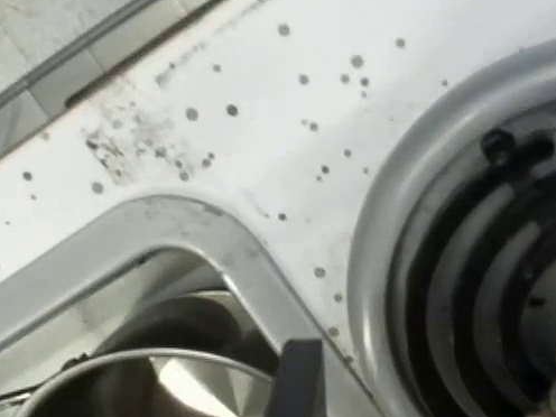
**What depth does the camera see pixel 392,82 at? A rough figure will do. Don't use digits.**
One hundred ninety-six millimetres

**What depth does the camera see pixel 381,34 at? A rough figure will do. Don't use digits.**
One hundred ninety-two millimetres

**What depth does the camera see pixel 457,389 at? A rough figure will do. Don't use digits.**
Two hundred nine millimetres

**What depth does the camera see pixel 472,238 at? A rough figure will do. Don't use digits.**
One hundred ninety-three millimetres

**What depth does the camera see pixel 540,186 at? A rough figure will do. Don't use digits.**
One hundred eighty-four millimetres

**What depth does the camera see pixel 397,108 at? A rough figure will do. Don't use digits.**
One hundred ninety-eight millimetres

**How far into the scene is pixel 0,221, counting from the camera? A rough figure will do. Don't use digits.**
Two hundred forty-two millimetres

